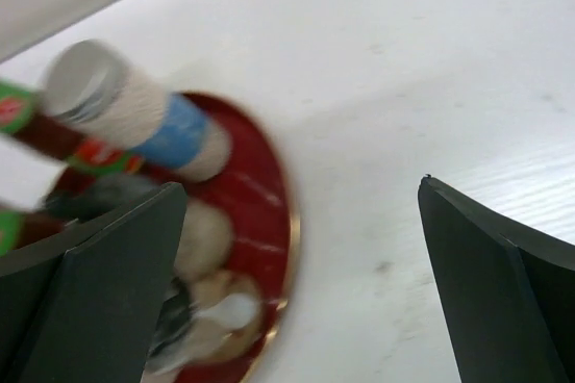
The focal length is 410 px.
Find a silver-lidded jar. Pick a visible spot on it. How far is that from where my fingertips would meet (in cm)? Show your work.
Where the fingertips would meet: pixel (300, 190), depth ≈ 14.9 cm
Silver-lidded jar: pixel (94, 92), depth ≈ 25.6 cm
Ahead = object depth - fingertip depth = 25.6 - 14.9 = 10.7 cm
Right of the fingertips ≈ -13.4 cm
Down from the fingertips ≈ -4.8 cm
Total distance = sqrt(ahead^2 + right^2 + down^2) = sqrt(10.7^2 + (-13.4)^2 + (-4.8)^2) = 17.8 cm
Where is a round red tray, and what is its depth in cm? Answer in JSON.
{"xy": [251, 189], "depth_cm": 36.1}
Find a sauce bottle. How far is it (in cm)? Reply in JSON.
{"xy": [7, 106], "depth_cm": 29.7}
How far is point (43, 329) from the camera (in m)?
0.073
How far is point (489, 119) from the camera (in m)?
0.309
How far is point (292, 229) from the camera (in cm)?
30.7
